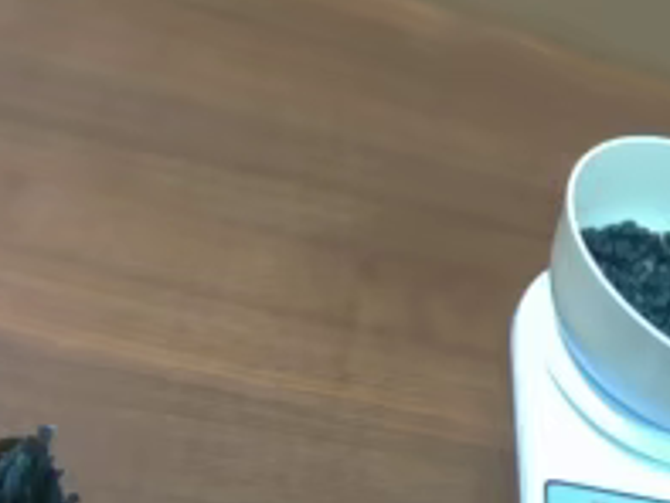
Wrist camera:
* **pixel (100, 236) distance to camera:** 55 centimeters
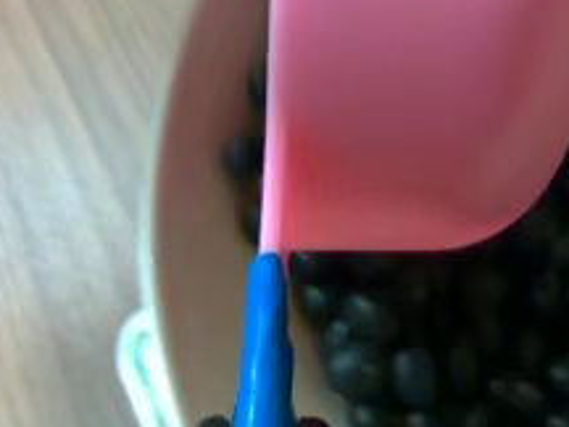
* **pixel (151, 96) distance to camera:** 27 centimeters
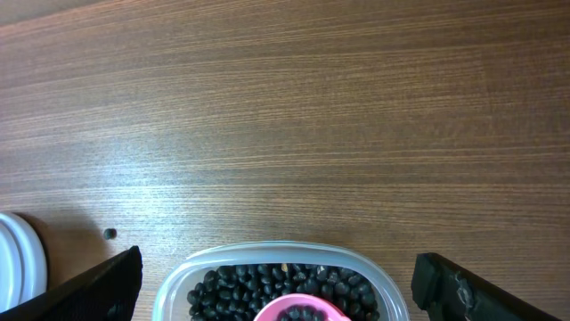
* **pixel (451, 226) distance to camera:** 23 centimeters
